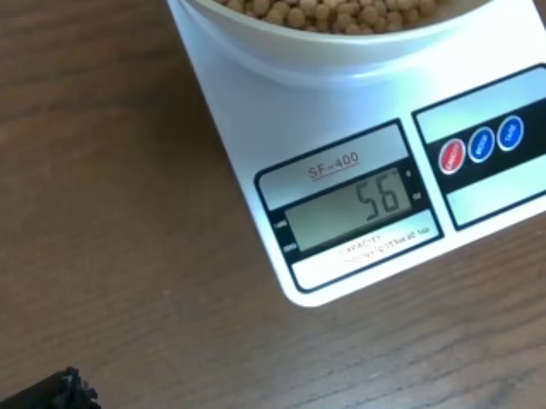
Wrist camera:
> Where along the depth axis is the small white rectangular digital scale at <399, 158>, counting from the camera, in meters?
Depth: 0.245 m.
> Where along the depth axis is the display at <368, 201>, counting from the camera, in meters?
Depth: 0.244 m.
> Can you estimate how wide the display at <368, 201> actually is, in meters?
0.019 m, roughly.
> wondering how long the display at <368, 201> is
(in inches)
I'd put the display at <368, 201> at 2.1 in.
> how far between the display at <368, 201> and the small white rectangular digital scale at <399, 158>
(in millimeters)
Best guess: 23 mm.
